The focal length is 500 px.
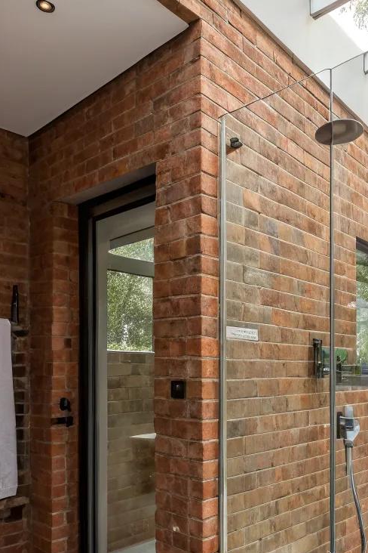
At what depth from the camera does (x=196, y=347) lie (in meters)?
1.97

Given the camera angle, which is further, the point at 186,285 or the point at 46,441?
the point at 46,441

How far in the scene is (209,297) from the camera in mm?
2020

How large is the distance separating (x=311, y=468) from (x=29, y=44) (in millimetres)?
2147

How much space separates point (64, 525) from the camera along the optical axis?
2733mm

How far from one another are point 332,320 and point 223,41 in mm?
1256

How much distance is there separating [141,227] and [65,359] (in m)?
0.89

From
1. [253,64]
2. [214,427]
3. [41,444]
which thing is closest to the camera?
[214,427]

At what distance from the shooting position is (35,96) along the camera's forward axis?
282cm

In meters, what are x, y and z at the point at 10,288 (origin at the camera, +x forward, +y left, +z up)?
(3.11, 1.01, -0.10)

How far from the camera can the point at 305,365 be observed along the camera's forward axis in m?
1.99

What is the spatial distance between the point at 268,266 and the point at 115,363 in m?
1.11

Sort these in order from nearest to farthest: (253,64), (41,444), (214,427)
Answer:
(214,427) < (253,64) < (41,444)

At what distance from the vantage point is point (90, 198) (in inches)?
118

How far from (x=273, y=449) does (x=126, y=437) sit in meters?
0.95

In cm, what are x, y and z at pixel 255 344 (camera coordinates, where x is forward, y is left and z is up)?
(206, -31, -30)

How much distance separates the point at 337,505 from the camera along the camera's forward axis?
1.71m

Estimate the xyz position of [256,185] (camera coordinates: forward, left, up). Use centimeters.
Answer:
(220, -32, 37)

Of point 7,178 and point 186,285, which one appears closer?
point 186,285

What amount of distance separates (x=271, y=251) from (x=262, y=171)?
346mm

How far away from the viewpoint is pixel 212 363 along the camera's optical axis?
1979 mm

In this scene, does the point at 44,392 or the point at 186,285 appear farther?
the point at 44,392

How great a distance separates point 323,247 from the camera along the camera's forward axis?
6.61ft
